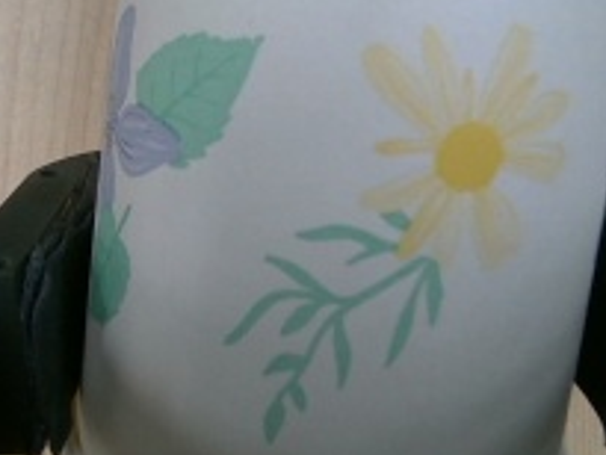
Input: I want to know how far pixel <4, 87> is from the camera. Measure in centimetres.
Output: about 16.7 centimeters
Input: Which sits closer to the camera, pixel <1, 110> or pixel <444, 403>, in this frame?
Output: pixel <444, 403>
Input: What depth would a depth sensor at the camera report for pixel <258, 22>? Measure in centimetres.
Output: about 4.8 centimeters
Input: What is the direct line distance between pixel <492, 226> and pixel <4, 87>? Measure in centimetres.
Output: about 15.5 centimeters
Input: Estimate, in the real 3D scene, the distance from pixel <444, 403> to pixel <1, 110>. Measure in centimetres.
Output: about 15.3 centimeters
